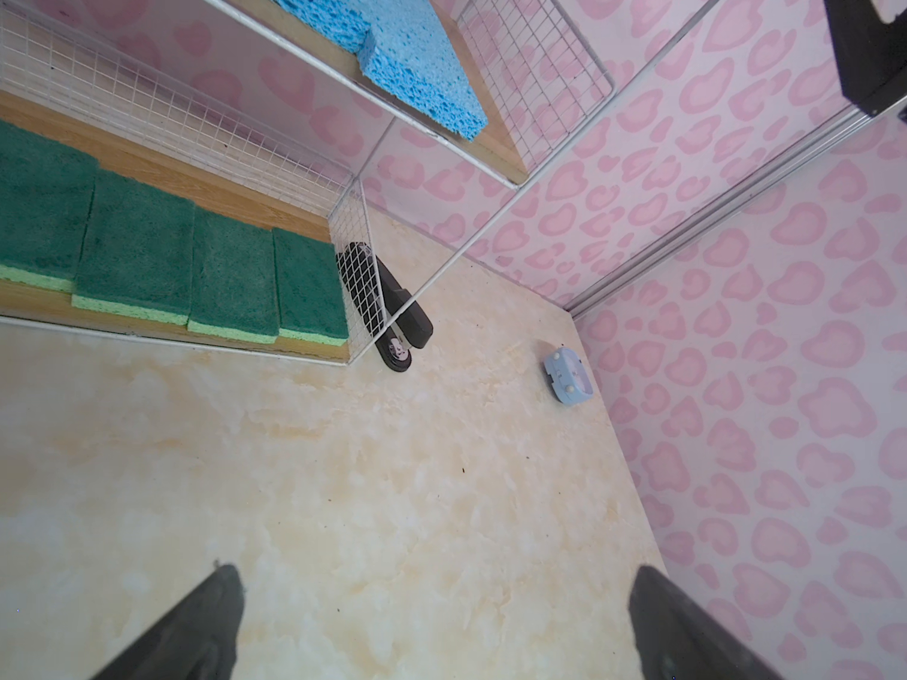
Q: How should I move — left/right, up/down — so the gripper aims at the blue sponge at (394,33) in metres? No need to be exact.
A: Left by 0.02 meters / up by 0.13 meters.
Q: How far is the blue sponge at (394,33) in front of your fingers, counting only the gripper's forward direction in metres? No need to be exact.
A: 0.18 meters.
